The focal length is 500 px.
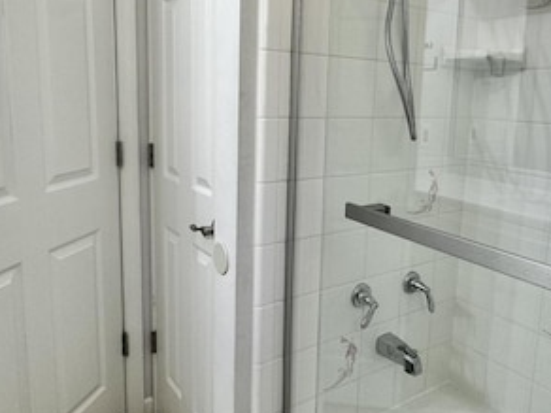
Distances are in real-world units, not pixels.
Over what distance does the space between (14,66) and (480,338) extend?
155 centimetres

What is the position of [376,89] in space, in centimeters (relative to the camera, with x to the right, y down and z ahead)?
(27, -31, 127)

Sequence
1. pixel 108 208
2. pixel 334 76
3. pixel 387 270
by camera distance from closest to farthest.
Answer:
pixel 334 76 < pixel 387 270 < pixel 108 208

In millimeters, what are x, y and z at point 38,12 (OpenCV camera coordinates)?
(-640, -536, 1356)

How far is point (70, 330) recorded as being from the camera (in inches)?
64.6

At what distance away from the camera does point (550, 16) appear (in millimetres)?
1265

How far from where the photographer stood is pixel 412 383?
4.97 ft

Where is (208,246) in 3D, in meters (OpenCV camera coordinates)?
(-0.19, 0.11, 1.49)

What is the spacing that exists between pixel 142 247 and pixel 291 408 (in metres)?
0.84

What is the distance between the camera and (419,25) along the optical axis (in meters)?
1.30

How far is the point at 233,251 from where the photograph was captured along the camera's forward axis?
1161 millimetres

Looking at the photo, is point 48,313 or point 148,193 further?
point 148,193

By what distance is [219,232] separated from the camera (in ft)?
3.95

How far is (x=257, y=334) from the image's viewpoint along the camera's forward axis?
1222 mm

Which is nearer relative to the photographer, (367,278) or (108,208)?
(367,278)

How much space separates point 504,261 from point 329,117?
537 mm

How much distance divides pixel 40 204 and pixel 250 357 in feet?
2.41

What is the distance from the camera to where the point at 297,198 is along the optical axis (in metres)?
1.19

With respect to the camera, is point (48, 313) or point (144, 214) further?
point (144, 214)

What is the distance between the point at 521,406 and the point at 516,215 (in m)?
0.57

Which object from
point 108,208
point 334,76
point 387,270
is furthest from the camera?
point 108,208

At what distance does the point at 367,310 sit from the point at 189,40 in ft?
3.07

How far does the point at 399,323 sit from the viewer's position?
1463 mm
